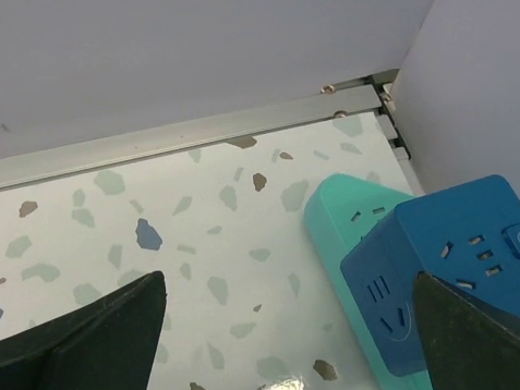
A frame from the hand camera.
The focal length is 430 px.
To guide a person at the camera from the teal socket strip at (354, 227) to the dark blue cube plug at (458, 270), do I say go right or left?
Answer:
right
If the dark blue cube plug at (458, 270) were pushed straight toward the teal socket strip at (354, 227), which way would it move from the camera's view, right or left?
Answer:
left
